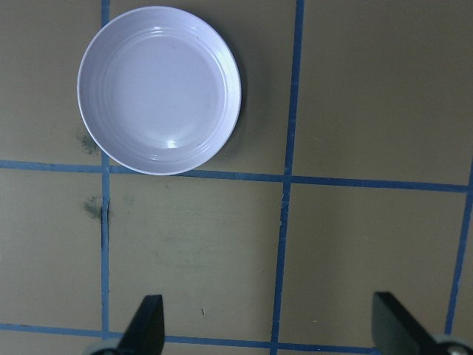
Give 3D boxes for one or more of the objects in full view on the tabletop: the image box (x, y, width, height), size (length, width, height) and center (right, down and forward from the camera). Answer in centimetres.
1. white plate: [78, 7, 163, 168]; [19.2, 19.1, 2.4]; [-9.3, -10.4, 42.5] cm

